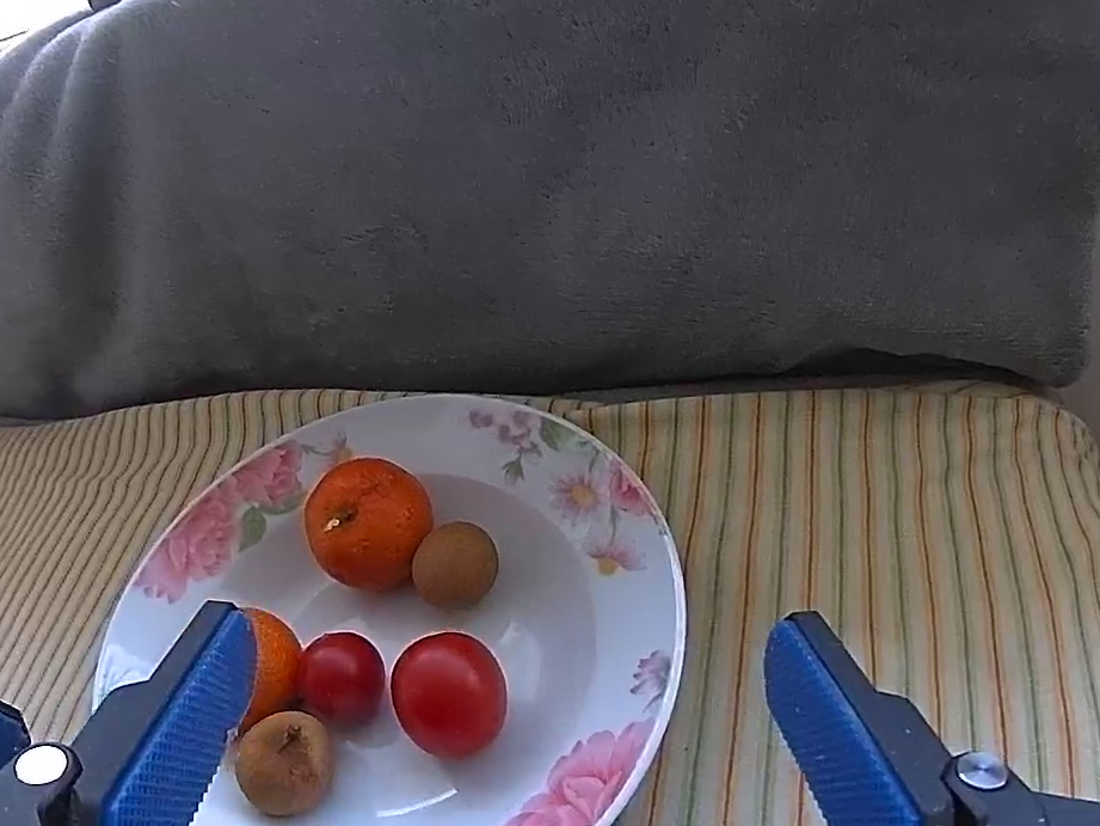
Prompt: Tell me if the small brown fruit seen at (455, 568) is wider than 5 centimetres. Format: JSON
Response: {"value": false}

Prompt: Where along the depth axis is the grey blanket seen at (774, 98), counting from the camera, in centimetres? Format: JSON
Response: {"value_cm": 18.3}

